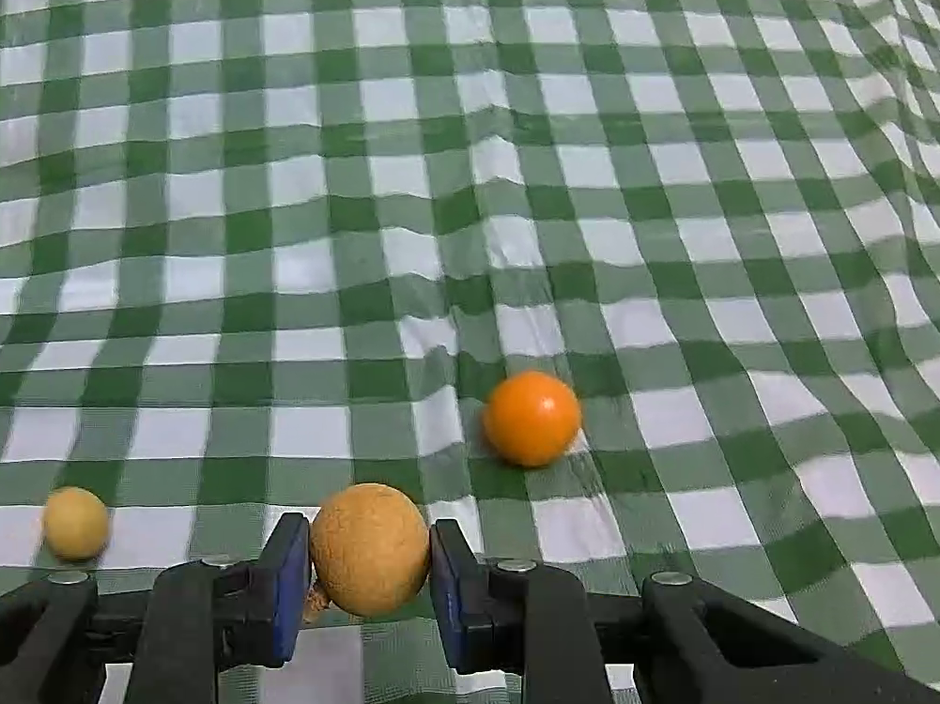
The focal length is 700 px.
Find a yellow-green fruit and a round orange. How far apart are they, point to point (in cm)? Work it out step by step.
Yellow-green fruit: pixel (370, 543), depth ≈ 12.6 cm
Round orange: pixel (531, 415), depth ≈ 27.1 cm
Offset in the image plane ≈ 6.4 cm
Depth offset = 27.1 − 12.6 = 14.5 cm
Straight-line distance = √(offset in the image plane² + depth offset²) = √(6.4² + 14.5²) = 15.8 cm
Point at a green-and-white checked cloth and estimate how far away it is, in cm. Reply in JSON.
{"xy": [156, 128], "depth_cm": 40.8}
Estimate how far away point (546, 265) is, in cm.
36.8
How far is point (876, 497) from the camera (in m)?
0.234
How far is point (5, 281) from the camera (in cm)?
37.7
